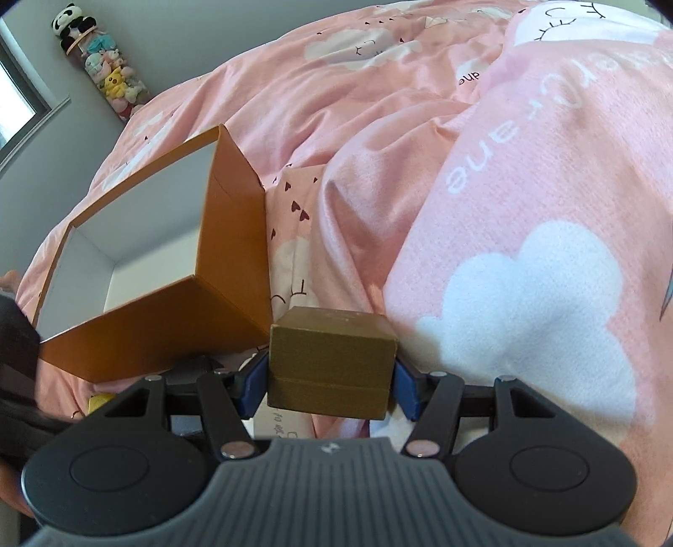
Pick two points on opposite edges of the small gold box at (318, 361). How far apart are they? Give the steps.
True size ≈ 4.9 cm
Edge pixels: (269, 355), (393, 370)
Size in pixels = sqrt((393 - 269)^2 + (370 - 355)^2) = 125 px
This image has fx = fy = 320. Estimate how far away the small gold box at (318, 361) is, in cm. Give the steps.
Depth = focal length * true size / size in pixels = 320 * 4.9 / 125 = 12.5 cm
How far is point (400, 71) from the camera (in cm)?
43.9
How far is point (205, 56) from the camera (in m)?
1.526
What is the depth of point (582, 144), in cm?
8.1
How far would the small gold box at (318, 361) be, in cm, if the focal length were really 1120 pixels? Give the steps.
Depth = focal length * true size / size in pixels = 1120 * 4.9 / 125 = 43.9 cm
